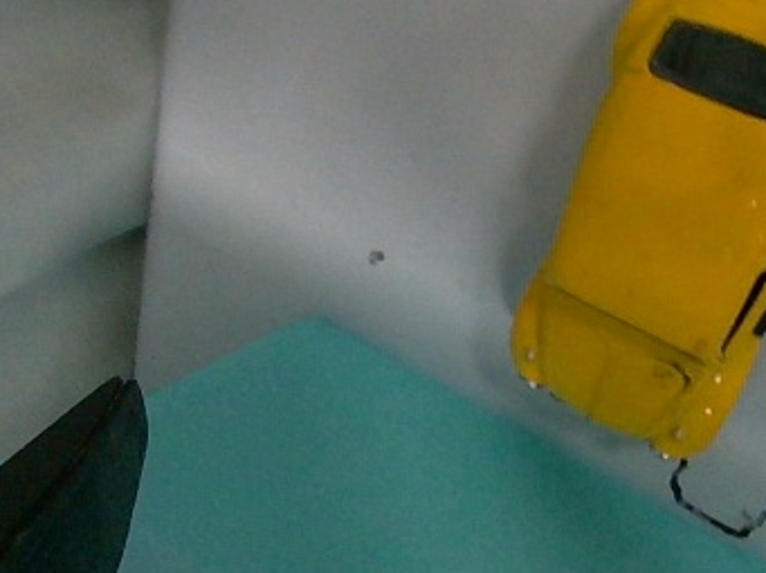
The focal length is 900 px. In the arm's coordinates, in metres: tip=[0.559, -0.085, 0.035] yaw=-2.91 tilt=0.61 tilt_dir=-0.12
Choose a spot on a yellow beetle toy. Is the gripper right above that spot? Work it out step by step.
Yellow beetle toy: pixel (713, 183)
Where the gripper would land: (657, 231)
Offset right in the picture ≈ 0.008 m
Offset up in the picture ≈ 0.009 m
Picture right, in the arm's axes = (cos(yaw), sin(yaw)) = (cos(-2.91), sin(-2.91)) = (-0.973, -0.230)
Picture up, in the arm's axes = (-sin(yaw), cos(yaw)) = (0.230, -0.973)
Move = offset right × picture right + offset up × picture up = 0.008 × (-0.973, -0.230) + 0.009 × (0.230, -0.973) = (-0.006, -0.011) m
Target = tip + move = (0.559, -0.085) + (-0.006, -0.011) = (0.553, -0.096) m
Distance to move = √((-0.006)² + (-0.011)²) = 0.013 m
Lined up (within 0.02 m)? 0.013 < 0.02, so yes
